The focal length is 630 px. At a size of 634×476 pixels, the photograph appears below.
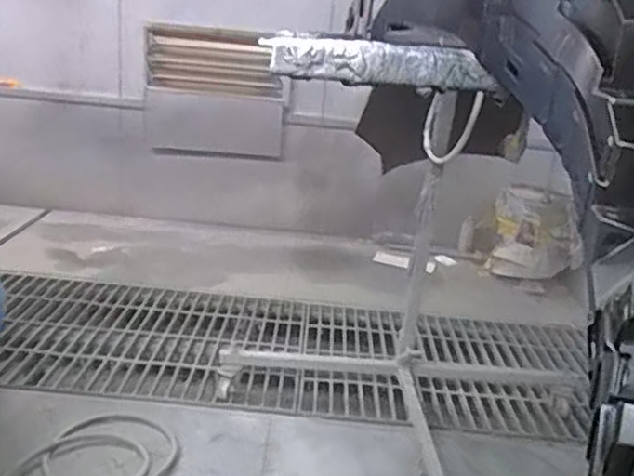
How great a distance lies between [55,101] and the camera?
258.9 centimetres

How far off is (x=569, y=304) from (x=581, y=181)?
6.796 ft

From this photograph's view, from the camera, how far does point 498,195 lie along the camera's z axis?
7.705 feet

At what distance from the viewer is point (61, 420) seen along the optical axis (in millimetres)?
1527

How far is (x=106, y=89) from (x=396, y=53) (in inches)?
90.19

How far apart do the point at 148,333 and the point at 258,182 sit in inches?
35.64

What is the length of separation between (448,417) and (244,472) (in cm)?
61.0

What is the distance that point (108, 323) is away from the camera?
78.82 inches

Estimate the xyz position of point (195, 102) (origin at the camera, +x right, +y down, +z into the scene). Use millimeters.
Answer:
(-492, -549, 2558)

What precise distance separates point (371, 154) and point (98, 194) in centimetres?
117.7

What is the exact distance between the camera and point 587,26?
43.6cm

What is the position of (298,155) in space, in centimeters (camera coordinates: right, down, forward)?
(-7.3, -33.2, 254.4)

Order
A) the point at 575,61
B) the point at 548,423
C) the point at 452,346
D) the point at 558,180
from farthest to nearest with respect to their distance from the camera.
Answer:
the point at 558,180 > the point at 452,346 > the point at 548,423 > the point at 575,61

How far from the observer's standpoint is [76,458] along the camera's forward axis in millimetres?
1399

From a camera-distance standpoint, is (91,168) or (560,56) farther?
(91,168)

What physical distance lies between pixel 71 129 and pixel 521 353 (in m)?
1.963

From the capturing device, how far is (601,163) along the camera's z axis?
37.4 cm

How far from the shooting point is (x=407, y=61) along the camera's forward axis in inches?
20.15

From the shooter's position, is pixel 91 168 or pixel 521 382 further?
pixel 91 168

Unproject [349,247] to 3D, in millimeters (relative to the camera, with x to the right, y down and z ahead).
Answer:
(134, 41, 2636)

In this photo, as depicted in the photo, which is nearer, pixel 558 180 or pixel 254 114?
pixel 558 180

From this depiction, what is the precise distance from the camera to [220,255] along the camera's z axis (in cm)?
262.0

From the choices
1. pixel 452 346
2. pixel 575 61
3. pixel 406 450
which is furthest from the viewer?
pixel 452 346
